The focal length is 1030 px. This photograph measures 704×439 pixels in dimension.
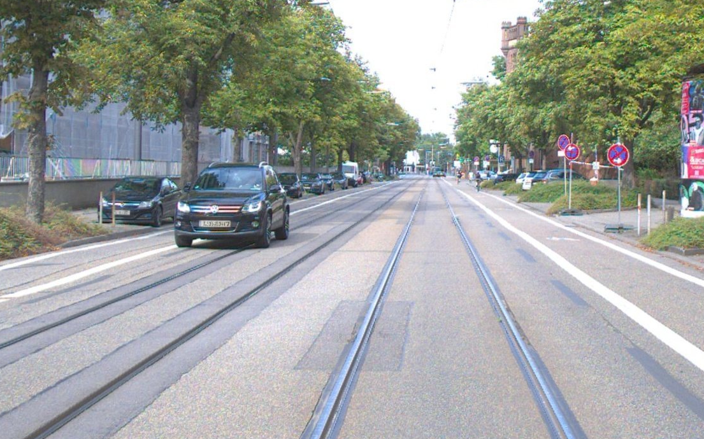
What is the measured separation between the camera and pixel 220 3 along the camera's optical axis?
34.2 meters

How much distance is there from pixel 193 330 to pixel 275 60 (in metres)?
36.3

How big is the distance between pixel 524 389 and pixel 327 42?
58132 millimetres

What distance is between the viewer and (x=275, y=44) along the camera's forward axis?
4702cm

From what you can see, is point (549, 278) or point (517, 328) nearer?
point (517, 328)

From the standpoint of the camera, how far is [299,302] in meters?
11.9

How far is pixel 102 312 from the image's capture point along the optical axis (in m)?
11.3

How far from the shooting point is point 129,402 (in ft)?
22.8

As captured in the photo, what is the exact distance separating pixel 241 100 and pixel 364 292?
33.8m

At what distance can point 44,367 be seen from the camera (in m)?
8.15

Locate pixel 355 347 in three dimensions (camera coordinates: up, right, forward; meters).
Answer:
(-1.05, 0.03, 8.94)

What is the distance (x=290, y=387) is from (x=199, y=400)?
670 mm

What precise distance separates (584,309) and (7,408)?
6.77 metres

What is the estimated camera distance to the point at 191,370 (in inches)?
314

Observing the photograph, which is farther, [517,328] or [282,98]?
[282,98]

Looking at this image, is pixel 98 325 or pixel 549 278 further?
pixel 549 278

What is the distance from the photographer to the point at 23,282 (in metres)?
15.2

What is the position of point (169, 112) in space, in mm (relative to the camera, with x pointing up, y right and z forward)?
(4042, -7121, 40972)

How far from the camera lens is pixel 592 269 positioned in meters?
16.6

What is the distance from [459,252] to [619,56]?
22.6 m

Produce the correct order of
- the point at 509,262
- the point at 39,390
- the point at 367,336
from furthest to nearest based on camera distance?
1. the point at 509,262
2. the point at 367,336
3. the point at 39,390

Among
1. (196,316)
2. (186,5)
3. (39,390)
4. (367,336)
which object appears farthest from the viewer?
(186,5)

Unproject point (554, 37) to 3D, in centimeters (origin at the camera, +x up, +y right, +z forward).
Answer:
(719, 836, 4175)
